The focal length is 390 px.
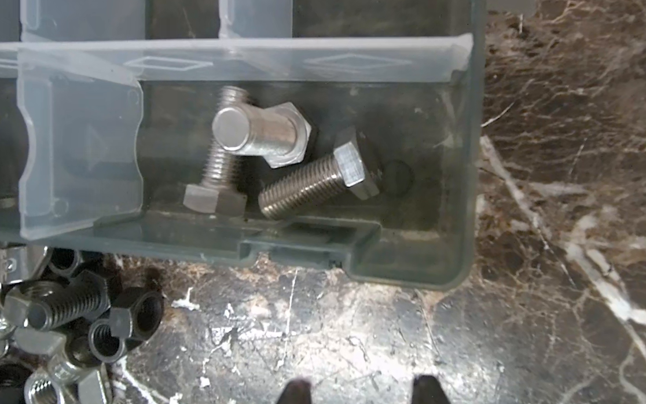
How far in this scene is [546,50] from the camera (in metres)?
0.14

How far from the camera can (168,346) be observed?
0.673 ft

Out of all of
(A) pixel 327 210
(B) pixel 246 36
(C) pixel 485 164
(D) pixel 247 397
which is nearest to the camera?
(B) pixel 246 36

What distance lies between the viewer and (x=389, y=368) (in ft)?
0.57

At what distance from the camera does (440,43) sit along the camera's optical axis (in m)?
0.10

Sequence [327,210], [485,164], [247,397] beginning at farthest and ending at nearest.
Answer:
[247,397], [327,210], [485,164]

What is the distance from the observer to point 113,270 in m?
0.21

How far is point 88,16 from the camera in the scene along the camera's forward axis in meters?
0.16

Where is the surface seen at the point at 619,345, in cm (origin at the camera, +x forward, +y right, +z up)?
(14.5, 11.6, -5.2)

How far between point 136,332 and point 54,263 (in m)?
0.06

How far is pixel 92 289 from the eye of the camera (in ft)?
0.66

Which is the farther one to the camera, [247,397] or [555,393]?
[247,397]

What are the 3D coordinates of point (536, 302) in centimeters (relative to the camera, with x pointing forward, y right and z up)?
(15.3, 8.7, -3.8)

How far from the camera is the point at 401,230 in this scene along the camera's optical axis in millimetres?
164

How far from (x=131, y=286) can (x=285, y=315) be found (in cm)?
8.1

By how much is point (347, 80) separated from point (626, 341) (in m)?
0.15

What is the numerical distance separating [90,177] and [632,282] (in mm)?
217

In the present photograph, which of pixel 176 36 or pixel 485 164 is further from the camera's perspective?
pixel 176 36

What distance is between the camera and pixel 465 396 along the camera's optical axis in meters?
0.17

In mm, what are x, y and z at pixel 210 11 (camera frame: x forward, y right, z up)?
(181, -50, 82)

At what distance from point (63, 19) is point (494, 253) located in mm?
184

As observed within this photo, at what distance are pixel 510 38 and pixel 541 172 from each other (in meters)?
0.05

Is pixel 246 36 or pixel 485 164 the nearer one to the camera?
pixel 246 36
